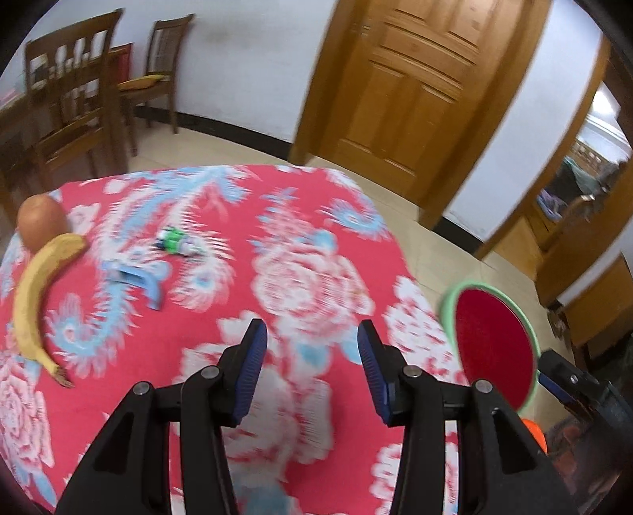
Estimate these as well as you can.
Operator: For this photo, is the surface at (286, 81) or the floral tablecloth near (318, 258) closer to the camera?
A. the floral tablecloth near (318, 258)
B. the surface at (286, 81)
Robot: A
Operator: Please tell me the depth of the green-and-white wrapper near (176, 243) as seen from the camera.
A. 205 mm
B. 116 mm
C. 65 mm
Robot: A
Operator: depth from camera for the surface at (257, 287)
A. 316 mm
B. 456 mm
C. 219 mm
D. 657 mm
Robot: C
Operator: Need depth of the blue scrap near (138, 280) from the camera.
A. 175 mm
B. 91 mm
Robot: A
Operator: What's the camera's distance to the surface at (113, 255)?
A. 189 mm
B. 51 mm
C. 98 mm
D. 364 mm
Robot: A
